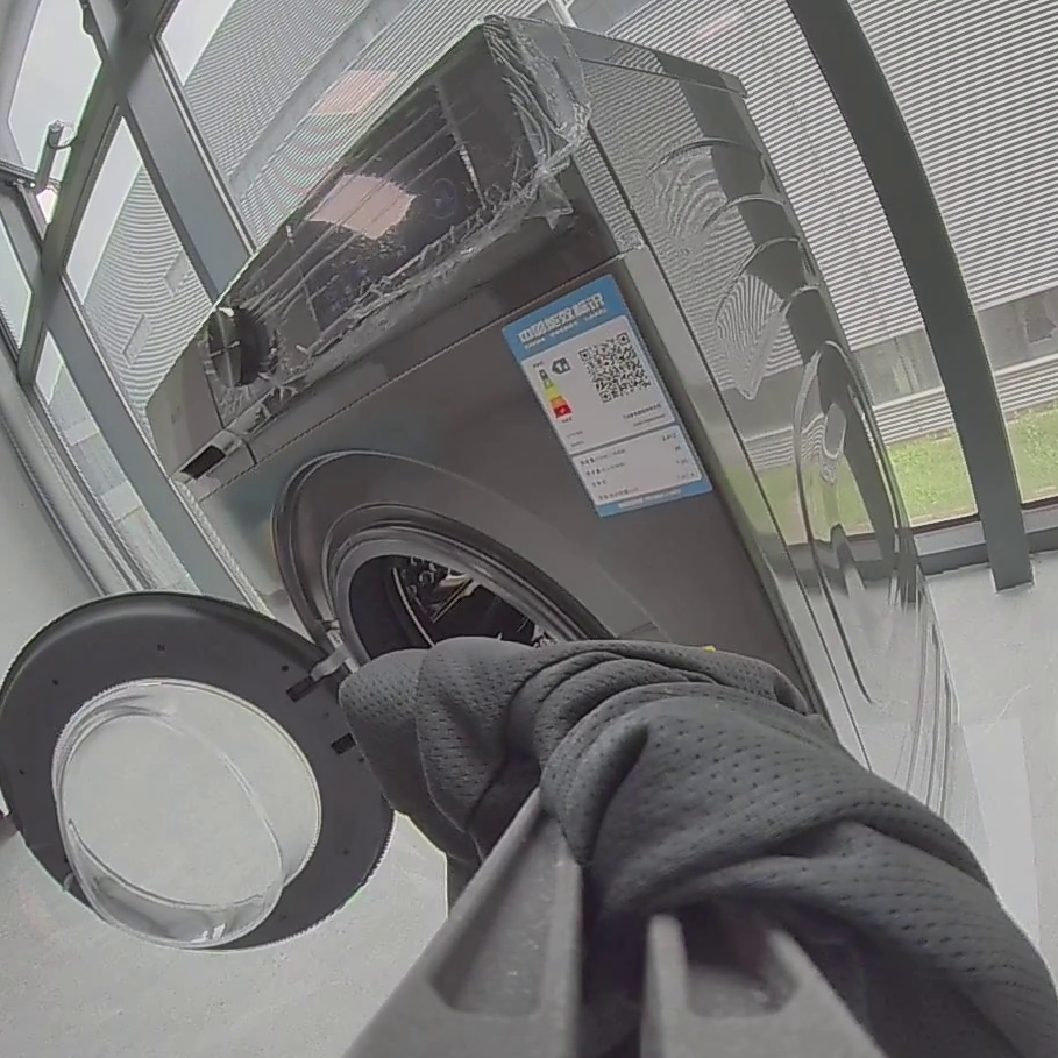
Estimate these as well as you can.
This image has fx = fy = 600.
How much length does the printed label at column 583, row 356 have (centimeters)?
Best guess, 10.6 centimeters.
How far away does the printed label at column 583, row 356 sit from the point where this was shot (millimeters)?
Around 273 millimeters.
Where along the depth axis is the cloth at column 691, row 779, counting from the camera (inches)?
Depth: 2.8 inches.
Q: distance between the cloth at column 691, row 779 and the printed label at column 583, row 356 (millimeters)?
Best guess: 221 millimeters.
